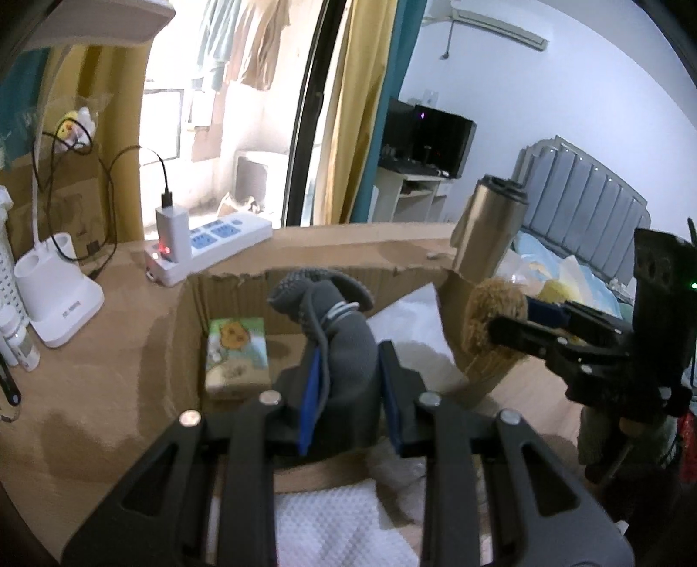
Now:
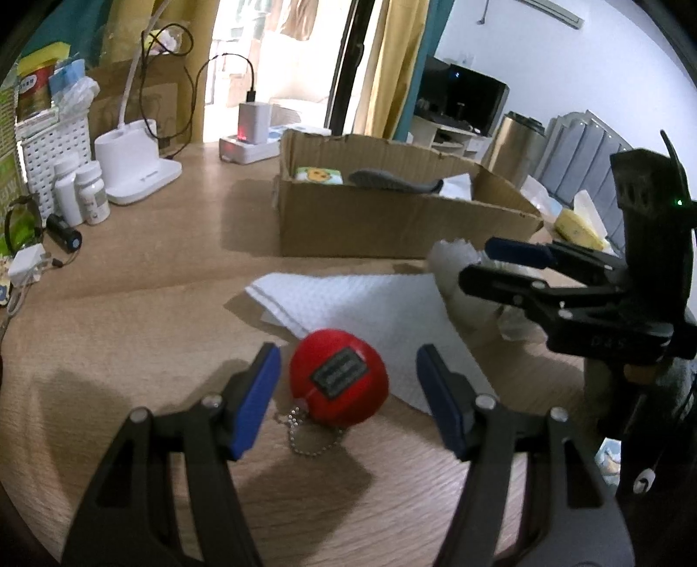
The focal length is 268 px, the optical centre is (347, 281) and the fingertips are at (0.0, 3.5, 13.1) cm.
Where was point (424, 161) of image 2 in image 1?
[374, 281]
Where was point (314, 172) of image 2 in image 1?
[229, 332]
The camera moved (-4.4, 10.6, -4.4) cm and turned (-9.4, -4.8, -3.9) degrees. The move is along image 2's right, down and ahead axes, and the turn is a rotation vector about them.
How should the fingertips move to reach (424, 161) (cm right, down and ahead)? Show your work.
Match in image 1: (374, 281)
Lens distortion: too large to triangulate
Depth ≈ 28.3 cm
Right of the camera ≈ 9.1 cm
Down from the camera ≈ -14.2 cm
Offset = (right, down, depth) − fingertips = (9.1, -14.2, 28.3) − (0.0, 3.5, 13.1) = (9.1, -17.7, 15.2) cm
Between the fingers? no
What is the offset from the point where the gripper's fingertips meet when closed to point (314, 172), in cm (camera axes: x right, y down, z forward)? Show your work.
Match in image 1: (229, 332)
Lens distortion: too large to triangulate
Depth ≈ 24.4 cm
Right of the camera ≈ -3.2 cm
Down from the camera ≈ -10.6 cm
Offset = (right, down, depth) − fingertips = (-3.2, -10.6, 24.4) − (0.0, 3.5, 13.1) = (-3.2, -14.1, 11.3) cm
Between the fingers? no
